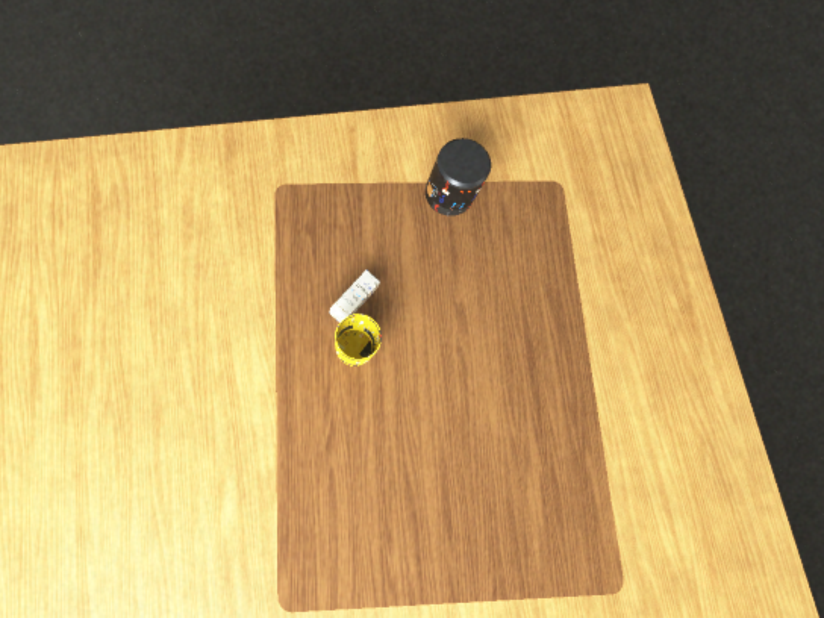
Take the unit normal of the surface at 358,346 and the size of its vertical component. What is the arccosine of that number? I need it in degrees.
0

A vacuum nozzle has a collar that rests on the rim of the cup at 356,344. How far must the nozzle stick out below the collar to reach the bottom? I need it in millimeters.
70

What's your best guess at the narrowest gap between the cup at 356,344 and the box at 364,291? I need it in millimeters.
7

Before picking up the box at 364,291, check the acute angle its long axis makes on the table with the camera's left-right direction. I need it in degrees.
50

